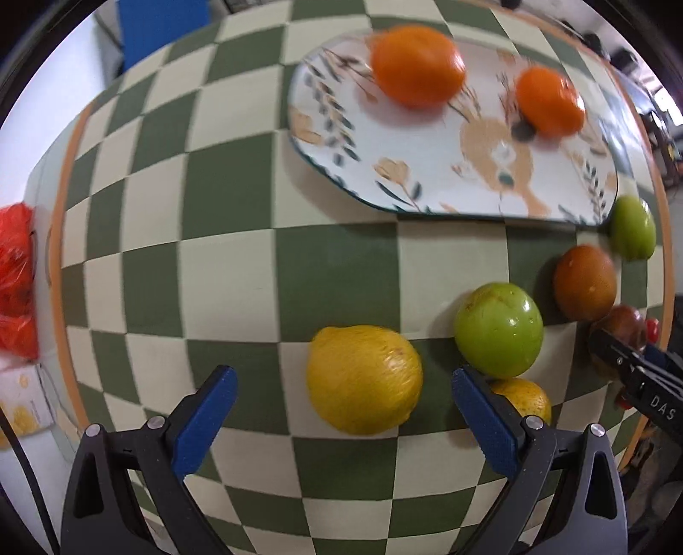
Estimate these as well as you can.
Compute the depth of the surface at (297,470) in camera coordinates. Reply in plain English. Somewhere near 16.6 cm.
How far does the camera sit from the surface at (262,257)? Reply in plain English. I'd estimate 17.2 cm.
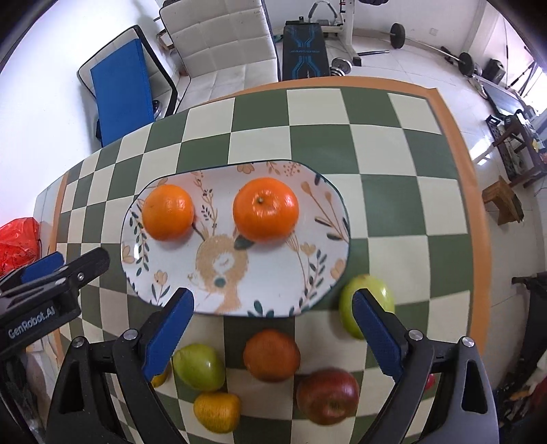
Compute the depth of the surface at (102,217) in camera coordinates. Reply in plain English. Somewhere near 29.2 cm.
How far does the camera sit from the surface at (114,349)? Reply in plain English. I'd estimate 5.6 cm.
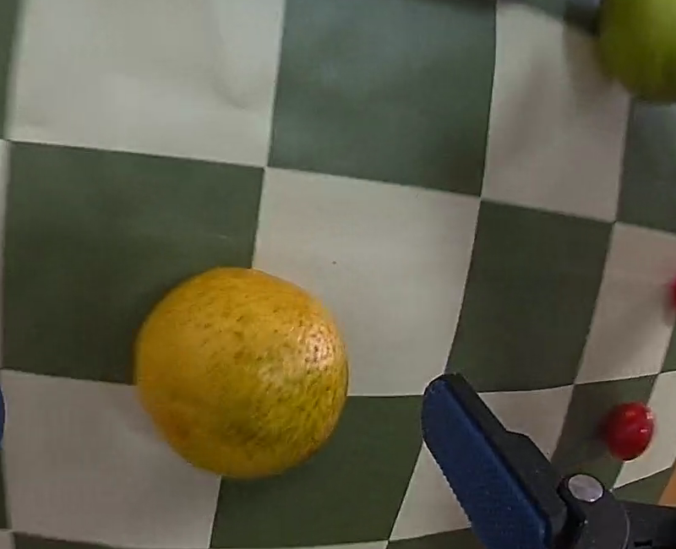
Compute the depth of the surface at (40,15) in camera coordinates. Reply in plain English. Somewhere near 11.7 cm.
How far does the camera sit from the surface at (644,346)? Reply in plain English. I'd estimate 23.9 cm.
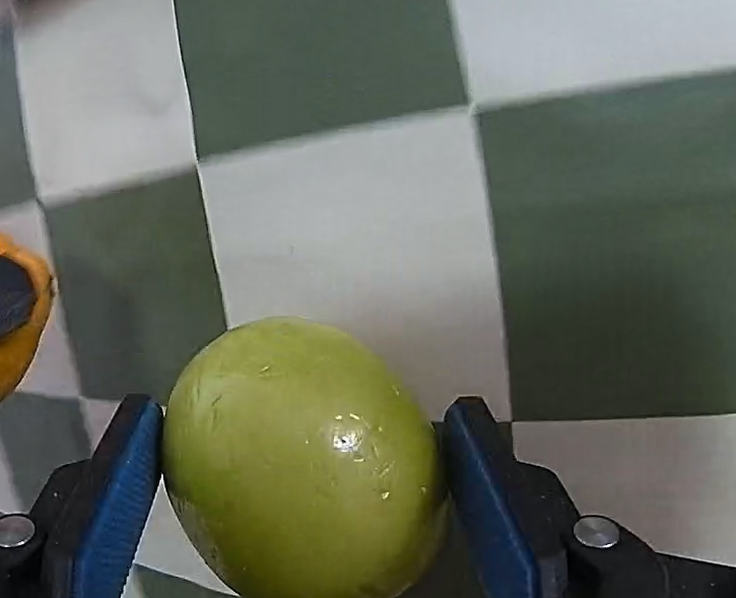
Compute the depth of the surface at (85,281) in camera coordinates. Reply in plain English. Somewhere near 20.2 cm.
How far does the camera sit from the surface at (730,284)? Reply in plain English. I'd estimate 12.1 cm.
